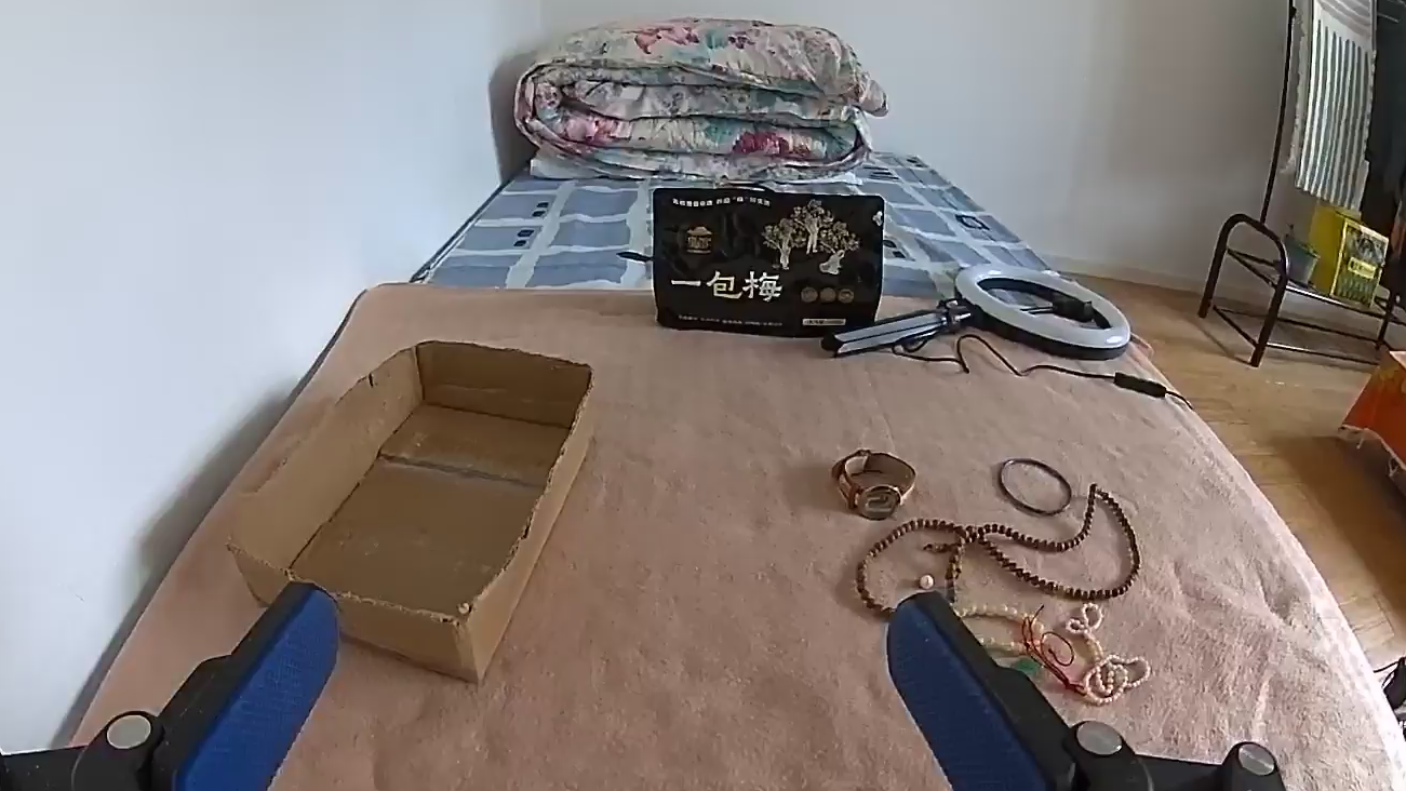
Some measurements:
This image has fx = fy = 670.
Operator: Were the cardboard box at 419,498 exchanged with an item placed at the very middle of the picture, in which direction, right or left, would the item be carried?
Robot: left
Operator: Was the camera aimed too far left to have the cardboard box at 419,498 centred?
Robot: no
